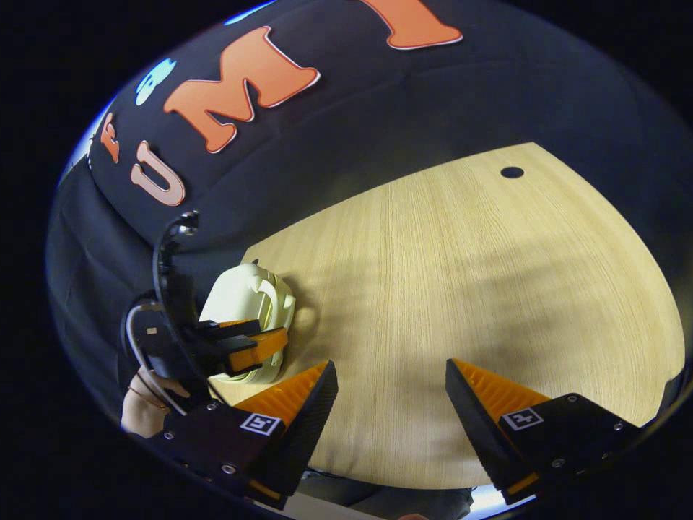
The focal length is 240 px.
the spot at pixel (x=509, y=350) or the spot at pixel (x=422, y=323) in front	the spot at pixel (x=509, y=350)
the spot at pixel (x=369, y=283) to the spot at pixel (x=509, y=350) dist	0.276 metres
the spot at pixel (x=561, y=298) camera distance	0.205 metres
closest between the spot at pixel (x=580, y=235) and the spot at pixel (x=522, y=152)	the spot at pixel (x=580, y=235)
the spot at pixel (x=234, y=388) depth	0.437 metres
